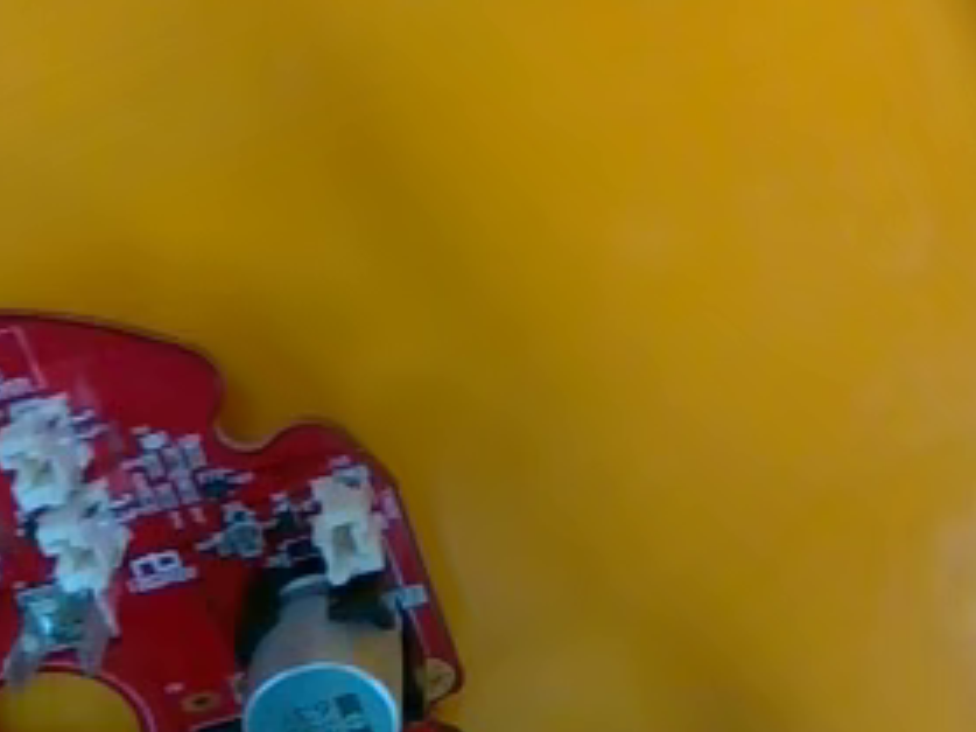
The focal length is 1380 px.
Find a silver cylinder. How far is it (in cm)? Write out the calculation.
Position in the image: (309, 695)
Edge pixels: (246, 681), (400, 681)
Span in the image = 400 − 246 = 154 px
True span ≈ 1.5 cm
Depth = focal length × true span / span in the image = 1380 × 1.5 / 154 = 13.4 cm
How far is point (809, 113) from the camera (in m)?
0.15
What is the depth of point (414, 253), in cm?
15.1
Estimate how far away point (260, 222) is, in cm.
14.9
